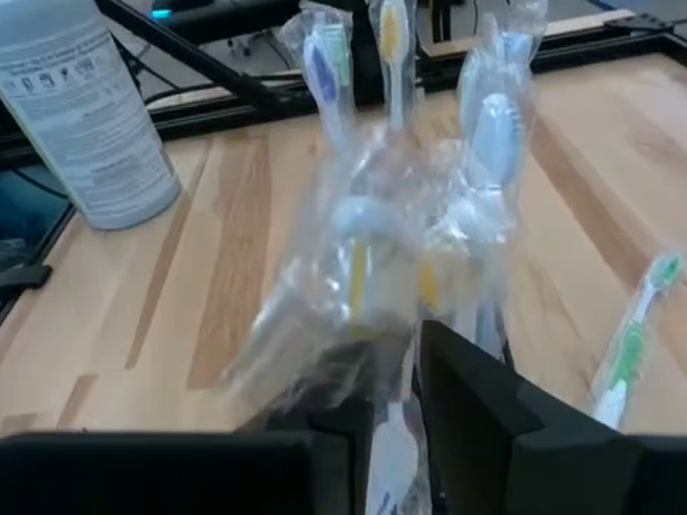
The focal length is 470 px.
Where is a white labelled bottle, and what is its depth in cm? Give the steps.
Pixel: (76, 106)
Edges: (22, 128), (122, 59)
Size in pixels = √((122 - 22)² + (128 - 59)²) = 121 px
Real size ≈ 10.7 cm
Distance from the camera = focal length · real size / size in pixels = 470 · 10.7 / 121 = 41.6 cm
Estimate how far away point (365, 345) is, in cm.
9.0
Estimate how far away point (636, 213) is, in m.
0.374
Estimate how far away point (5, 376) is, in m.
0.353
